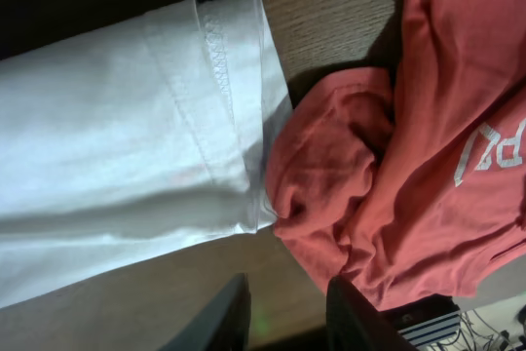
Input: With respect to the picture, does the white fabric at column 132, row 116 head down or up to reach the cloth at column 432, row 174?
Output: down
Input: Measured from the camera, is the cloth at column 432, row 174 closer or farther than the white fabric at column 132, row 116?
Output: farther
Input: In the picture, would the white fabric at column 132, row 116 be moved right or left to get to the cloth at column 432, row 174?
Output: right
